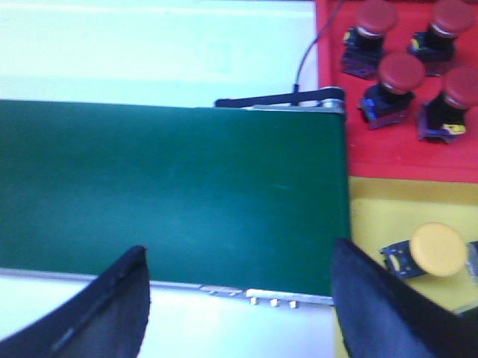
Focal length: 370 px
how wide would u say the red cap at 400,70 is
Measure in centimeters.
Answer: About 3.8 centimeters across.
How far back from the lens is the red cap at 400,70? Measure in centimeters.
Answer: I'd say 31.7 centimeters.
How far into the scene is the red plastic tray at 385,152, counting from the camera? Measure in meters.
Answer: The depth is 0.371 meters.
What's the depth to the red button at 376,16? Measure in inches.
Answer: I'd say 13.3 inches.
